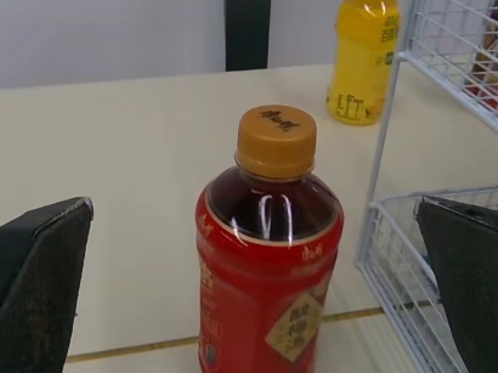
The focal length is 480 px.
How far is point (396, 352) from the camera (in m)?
0.270
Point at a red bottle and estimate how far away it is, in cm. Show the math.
Pixel: (269, 277)
Endpoints: (198, 257), (335, 257)
Size in the image = 335 - 198 = 137 px
Real size ≈ 5.5 cm
Distance from the camera = focal length × real size / size in the image = 480 × 5.5 / 137 = 19.3 cm
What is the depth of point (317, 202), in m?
0.188
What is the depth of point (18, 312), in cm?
6.6
